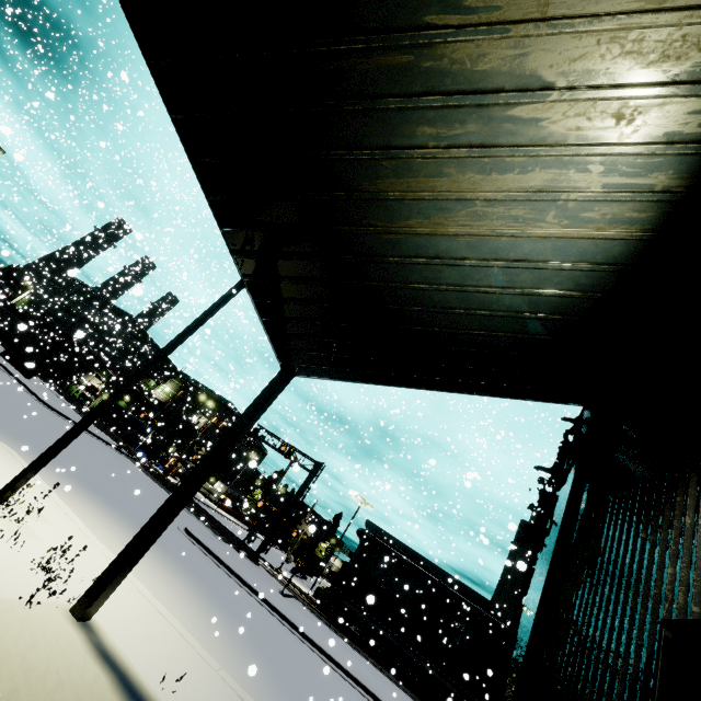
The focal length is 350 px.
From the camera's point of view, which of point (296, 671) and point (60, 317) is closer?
point (296, 671)

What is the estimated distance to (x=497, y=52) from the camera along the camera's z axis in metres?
3.04

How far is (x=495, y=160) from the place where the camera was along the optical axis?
3.72 metres

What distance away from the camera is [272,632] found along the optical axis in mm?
13758

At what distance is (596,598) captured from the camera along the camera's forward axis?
3.80m

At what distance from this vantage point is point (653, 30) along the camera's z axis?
9.09 feet

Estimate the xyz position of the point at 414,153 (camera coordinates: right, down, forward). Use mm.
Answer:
(697, -2140, 3814)

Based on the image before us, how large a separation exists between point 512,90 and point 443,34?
0.79 meters

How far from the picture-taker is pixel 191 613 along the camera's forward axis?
9656 millimetres

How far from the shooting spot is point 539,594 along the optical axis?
4.87 metres

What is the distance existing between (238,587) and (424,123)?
19.9m

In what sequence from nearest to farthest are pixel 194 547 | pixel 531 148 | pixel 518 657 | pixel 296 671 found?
pixel 531 148, pixel 518 657, pixel 296 671, pixel 194 547

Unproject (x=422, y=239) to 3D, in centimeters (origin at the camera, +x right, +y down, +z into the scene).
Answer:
(95, -147, 464)

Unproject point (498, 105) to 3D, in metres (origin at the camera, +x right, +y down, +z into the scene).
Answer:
(1.41, -2.33, 3.34)

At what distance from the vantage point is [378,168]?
400cm

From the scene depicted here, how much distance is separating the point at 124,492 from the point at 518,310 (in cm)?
2085

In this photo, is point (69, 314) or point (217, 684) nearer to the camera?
point (217, 684)

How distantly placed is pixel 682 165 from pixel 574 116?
1242mm

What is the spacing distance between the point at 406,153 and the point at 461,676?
1390 inches

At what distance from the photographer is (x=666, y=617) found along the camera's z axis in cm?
271

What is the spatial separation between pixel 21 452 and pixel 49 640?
10558 millimetres

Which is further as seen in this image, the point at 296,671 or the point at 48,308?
the point at 48,308

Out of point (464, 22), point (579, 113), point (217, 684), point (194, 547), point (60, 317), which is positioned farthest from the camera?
point (60, 317)
